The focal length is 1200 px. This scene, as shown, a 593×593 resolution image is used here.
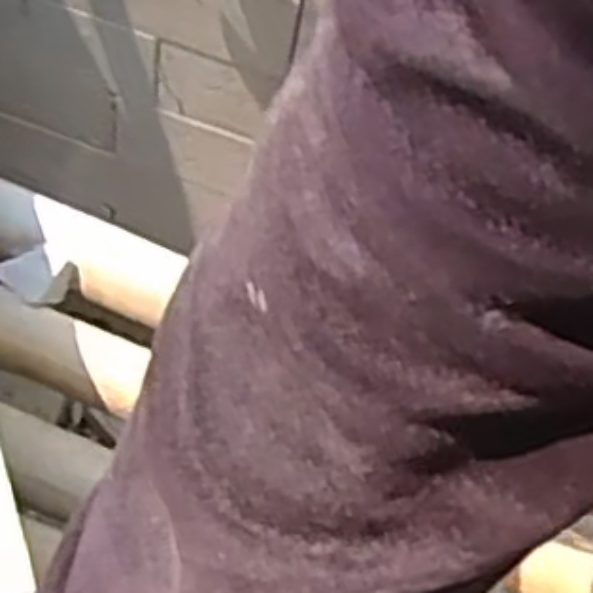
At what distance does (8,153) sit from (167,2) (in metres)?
0.64

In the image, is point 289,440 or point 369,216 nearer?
point 369,216

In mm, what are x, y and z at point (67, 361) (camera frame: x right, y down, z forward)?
(-184, 52, 965)

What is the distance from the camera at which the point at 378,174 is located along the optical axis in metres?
0.19

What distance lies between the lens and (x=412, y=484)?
0.23 m

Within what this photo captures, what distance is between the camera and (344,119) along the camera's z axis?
0.643 feet

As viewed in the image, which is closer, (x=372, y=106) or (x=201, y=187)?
(x=372, y=106)

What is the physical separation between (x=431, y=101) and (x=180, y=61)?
2.01 meters

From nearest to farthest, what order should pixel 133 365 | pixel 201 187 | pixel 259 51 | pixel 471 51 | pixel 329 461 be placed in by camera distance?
pixel 471 51, pixel 329 461, pixel 133 365, pixel 259 51, pixel 201 187

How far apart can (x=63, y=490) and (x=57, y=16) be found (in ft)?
4.89

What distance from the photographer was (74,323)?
97.0 cm

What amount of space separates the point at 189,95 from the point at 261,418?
2041 millimetres

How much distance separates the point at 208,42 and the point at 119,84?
11.91 inches

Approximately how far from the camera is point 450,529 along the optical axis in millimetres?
231

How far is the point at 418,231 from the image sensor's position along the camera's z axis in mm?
190

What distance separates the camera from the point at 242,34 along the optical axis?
2.02m

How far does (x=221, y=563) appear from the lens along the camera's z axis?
0.23 meters

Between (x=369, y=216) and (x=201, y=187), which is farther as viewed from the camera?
(x=201, y=187)

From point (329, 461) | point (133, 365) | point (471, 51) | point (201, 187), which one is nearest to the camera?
point (471, 51)

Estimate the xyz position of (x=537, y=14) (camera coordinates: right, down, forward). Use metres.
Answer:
(0.034, -0.040, 0.171)

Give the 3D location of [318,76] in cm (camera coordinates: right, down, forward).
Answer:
(0.4, -3.7, 19.9)

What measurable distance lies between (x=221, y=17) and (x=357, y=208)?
185.7 cm

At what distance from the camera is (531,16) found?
0.17 metres
